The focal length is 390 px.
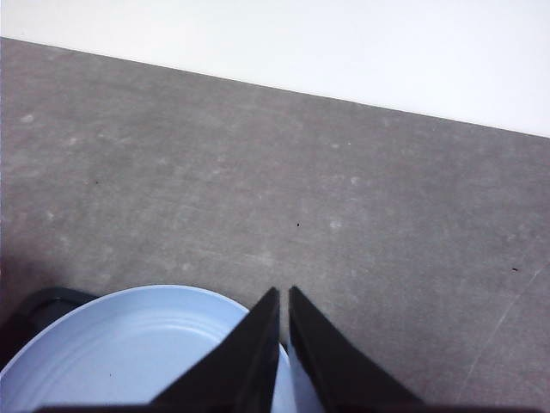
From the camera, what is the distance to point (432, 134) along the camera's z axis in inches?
22.60

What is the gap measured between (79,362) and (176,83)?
0.445 meters

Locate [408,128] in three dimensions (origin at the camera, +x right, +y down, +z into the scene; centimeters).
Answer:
(18.8, -11.4, 58.0)

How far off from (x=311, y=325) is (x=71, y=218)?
14.47 inches

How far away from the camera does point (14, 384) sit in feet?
0.822

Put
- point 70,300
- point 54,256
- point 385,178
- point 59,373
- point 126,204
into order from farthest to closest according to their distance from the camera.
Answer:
point 385,178 > point 126,204 > point 54,256 > point 70,300 > point 59,373

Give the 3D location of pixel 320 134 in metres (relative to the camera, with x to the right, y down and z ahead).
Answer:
(0.054, -0.099, 0.545)

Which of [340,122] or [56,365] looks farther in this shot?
[340,122]

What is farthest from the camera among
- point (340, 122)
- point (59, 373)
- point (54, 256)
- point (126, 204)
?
point (340, 122)

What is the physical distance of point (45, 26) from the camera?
639 millimetres

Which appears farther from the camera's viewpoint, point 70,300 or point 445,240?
point 445,240

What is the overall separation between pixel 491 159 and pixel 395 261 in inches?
10.26

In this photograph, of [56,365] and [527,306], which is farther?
[527,306]

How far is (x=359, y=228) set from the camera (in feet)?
1.381

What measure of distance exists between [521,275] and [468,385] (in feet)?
0.479

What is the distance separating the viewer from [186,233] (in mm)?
391

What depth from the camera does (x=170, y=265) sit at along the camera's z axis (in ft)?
1.187

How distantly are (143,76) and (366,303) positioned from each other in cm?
48.9

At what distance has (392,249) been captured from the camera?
40.4cm

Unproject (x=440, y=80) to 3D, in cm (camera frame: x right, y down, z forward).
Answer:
(23.0, -18.2, 56.8)

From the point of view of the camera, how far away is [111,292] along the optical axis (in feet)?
1.105

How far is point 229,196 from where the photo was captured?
435 mm

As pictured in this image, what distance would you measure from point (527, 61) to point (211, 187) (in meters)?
0.455
